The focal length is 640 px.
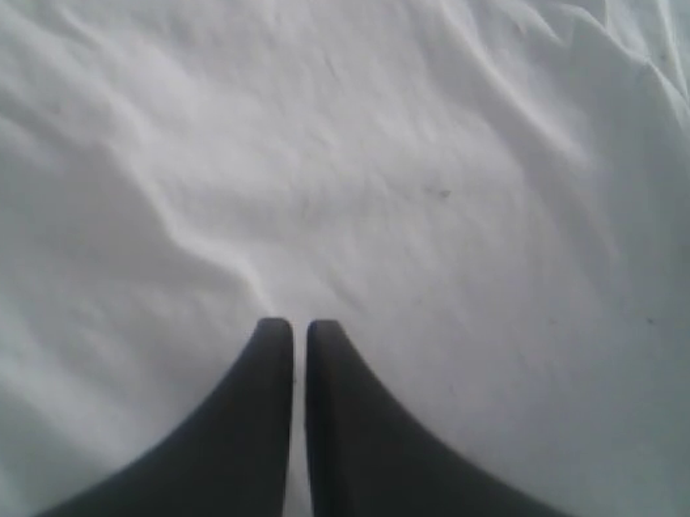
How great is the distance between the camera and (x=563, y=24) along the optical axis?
300mm

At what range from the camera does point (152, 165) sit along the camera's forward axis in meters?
0.186

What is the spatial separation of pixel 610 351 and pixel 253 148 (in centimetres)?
17.4

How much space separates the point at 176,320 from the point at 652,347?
21.4cm

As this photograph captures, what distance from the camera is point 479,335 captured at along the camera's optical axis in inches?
9.58

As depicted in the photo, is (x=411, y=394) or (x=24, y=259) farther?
(x=411, y=394)

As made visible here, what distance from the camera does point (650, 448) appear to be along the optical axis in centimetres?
28.1

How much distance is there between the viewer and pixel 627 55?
0.322 metres

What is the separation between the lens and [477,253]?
9.82 inches

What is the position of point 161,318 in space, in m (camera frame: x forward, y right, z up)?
(0.181, -0.052, -0.017)

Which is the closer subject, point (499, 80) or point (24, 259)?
point (24, 259)

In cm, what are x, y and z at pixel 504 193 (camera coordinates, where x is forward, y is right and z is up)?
(26.1, 6.4, 2.6)

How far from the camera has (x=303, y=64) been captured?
0.221 metres

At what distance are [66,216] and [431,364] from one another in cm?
12.9

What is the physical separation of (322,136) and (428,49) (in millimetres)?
66

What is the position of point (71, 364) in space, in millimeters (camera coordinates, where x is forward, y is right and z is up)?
(167, -71, -28)

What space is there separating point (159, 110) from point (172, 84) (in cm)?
1.0

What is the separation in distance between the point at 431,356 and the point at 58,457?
12.3cm

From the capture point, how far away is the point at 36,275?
0.544 ft

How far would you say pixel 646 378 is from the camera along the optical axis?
0.288 m
